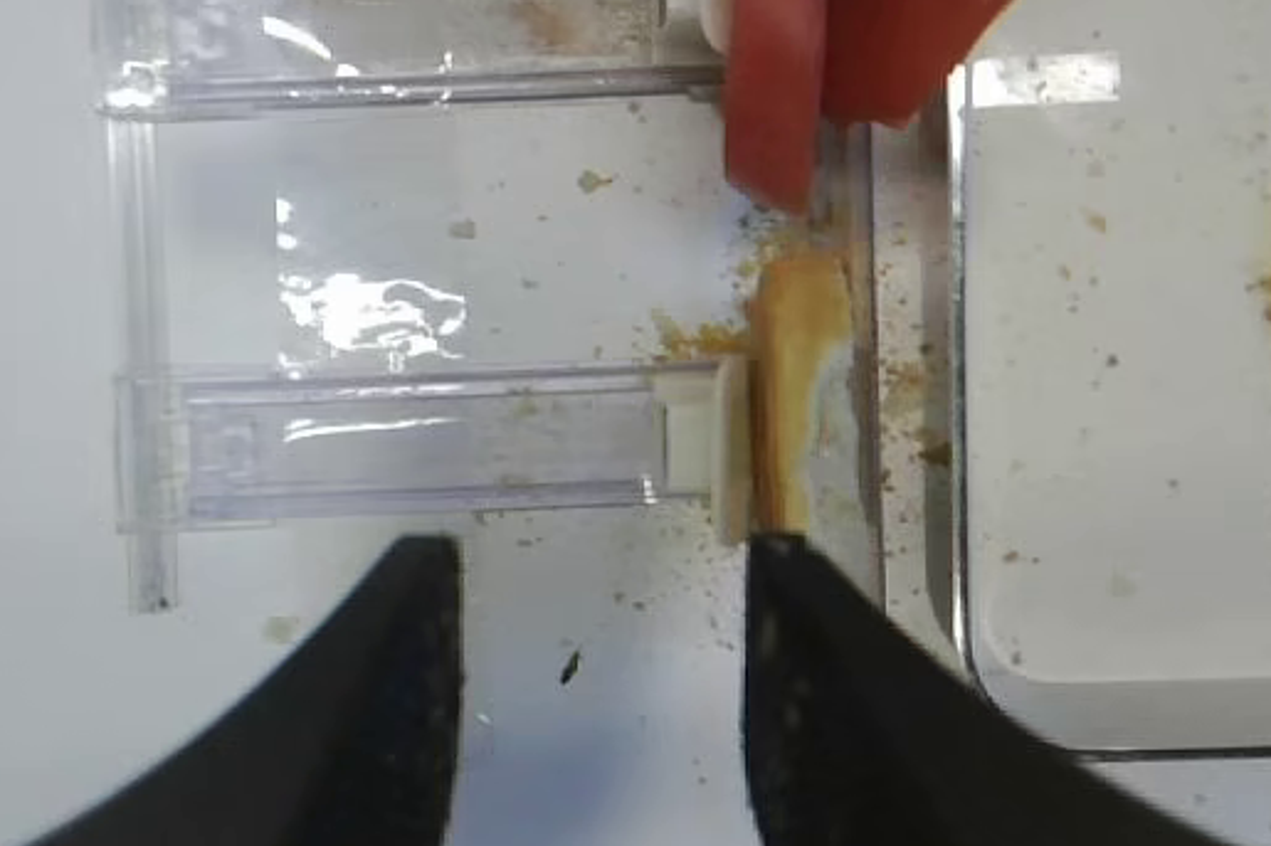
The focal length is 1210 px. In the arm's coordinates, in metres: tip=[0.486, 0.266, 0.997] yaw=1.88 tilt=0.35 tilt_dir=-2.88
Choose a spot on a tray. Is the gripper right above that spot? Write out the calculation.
Tray: pixel (1171, 496)
Going straight down, the gripper lands at: (583, 437)
Gap right in the picture ≈ 0.143 m
Gap up in the picture ≈ -0.015 m
Picture right, in the arm's axes = (cos(yaw), sin(yaw)) = (cos(1.88), sin(1.88)) = (-0.304, 0.953)
Picture up, in the arm's axes = (-sin(yaw), cos(yaw)) = (-0.953, -0.304)
Move = gap right × picture right + gap up × picture up = 0.143 × (-0.304, 0.953) + (-0.015) × (-0.953, -0.304) = (-0.029, 0.141) m
Goal = tip + move = (0.486, 0.266) + (-0.029, 0.141) = (0.457, 0.407) m
Length of the move = √((-0.029)² + 0.141²) = 0.144 m
Lined up (within 0.02 m)? 0.144 ≥ 0.02, so no
